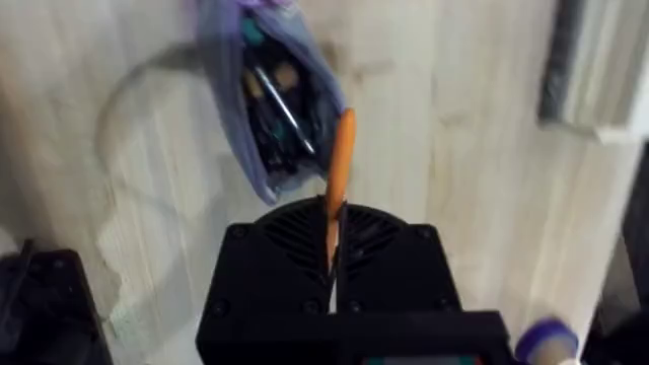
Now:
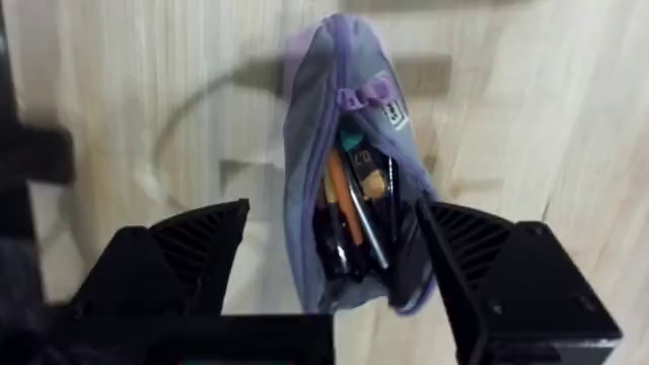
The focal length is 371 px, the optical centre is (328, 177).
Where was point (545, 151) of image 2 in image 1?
[422, 29]
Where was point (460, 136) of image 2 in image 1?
[352, 25]
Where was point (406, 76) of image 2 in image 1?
out of view
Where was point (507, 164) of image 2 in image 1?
[395, 45]
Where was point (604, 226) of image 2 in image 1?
[480, 87]
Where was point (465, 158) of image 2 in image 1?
[360, 45]
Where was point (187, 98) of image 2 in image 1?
[93, 24]
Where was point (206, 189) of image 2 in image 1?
[133, 112]
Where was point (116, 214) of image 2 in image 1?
[47, 154]
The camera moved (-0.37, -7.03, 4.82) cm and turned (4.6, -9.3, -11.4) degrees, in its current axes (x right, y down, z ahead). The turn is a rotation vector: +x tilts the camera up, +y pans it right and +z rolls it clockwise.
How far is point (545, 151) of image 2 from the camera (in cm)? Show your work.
In image 1: (422, 29)
Lens distortion: small
Corrected for the turn = (422, 29) rotated by (-4.6, 9.3, 11.4) degrees = (512, 82)
Disparity in y = 82 - 151 = -69 px
Pixels from centre = 82 - 177 = -95 px
Depth = (focal length * move down - pixels from centre * move ahead) / disparity = (371 * (-7.03) - (-95) * 4.82) / (-69) = (-2608.13 - (-457.9)) / (-69) = -2150.23 / (-69) = 31.2 cm
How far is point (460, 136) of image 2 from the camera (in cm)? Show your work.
In image 1: (352, 25)
Lens distortion: small
Corrected for the turn = (352, 25) rotated by (-4.6, 9.3, 11.4) degrees = (439, 68)
Disparity in y = 68 - 136 = -68 px
Pixels from centre = 68 - 177 = -109 px
Depth = (focal length * move down - pixels from centre * move ahead) / disparity = (371 * (-7.03) - (-109) * 4.82) / (-68) = (-2608.13 - (-525.38)) / (-68) = -2082.75 / (-68) = 30.6 cm
